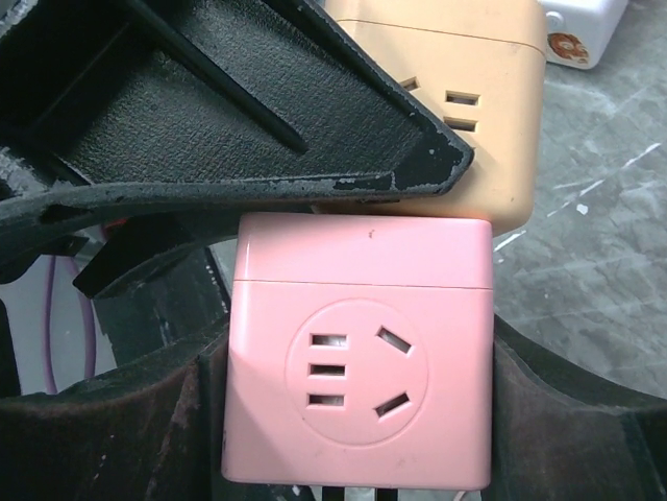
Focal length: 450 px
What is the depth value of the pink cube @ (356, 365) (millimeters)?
99 millimeters

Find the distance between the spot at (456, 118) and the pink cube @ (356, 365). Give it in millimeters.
61 millimeters

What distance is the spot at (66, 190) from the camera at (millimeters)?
88 millimeters

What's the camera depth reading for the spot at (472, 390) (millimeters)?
96 millimeters

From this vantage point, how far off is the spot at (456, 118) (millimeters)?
103 millimeters

